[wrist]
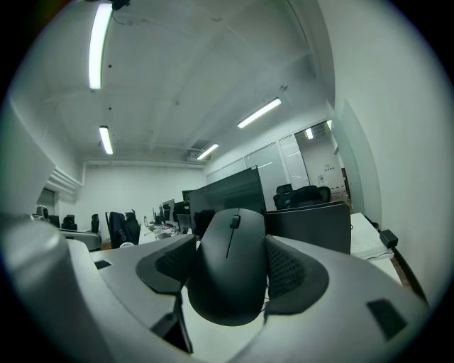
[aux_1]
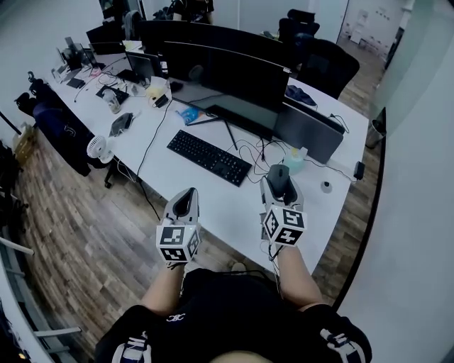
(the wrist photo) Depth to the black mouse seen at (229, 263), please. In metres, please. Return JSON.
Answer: {"estimate_m": 0.07}
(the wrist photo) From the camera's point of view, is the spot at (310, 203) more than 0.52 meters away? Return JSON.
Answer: {"estimate": true}
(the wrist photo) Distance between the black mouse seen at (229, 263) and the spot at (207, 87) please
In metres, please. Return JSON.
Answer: {"estimate_m": 3.42}
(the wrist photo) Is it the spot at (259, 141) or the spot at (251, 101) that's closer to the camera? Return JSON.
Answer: {"estimate": "spot at (251, 101)"}
